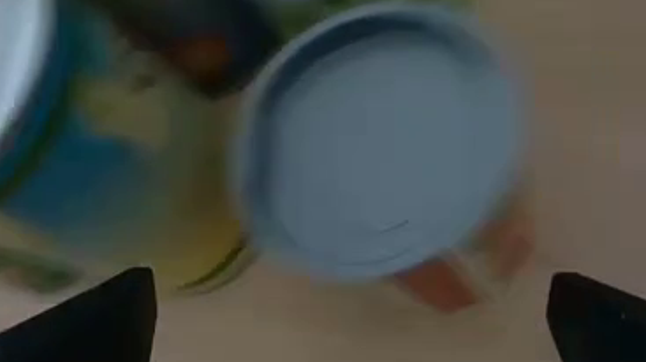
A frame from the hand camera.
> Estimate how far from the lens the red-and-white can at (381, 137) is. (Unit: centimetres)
Close to 12.6 cm.
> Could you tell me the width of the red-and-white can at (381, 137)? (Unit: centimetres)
I'd put it at 6.4 cm.
